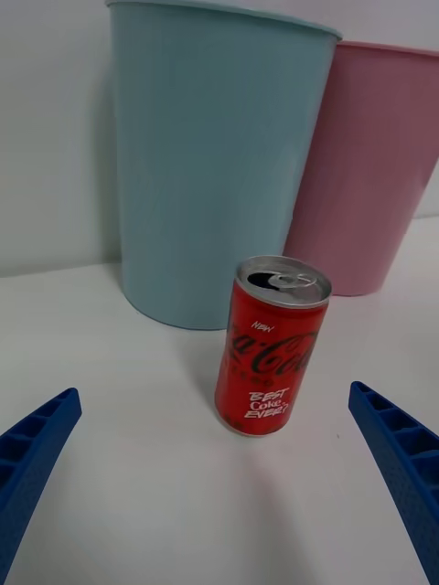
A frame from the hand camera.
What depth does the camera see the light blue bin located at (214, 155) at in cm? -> Roughly 23.6 centimeters from the viewpoint.
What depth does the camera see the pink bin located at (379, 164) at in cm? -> Roughly 31.4 centimeters from the viewpoint.
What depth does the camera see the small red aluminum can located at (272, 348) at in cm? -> Roughly 18.5 centimeters from the viewpoint.
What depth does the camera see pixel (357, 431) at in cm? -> Roughly 23.4 centimeters from the viewpoint.
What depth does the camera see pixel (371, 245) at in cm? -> Roughly 36.0 centimeters from the viewpoint.
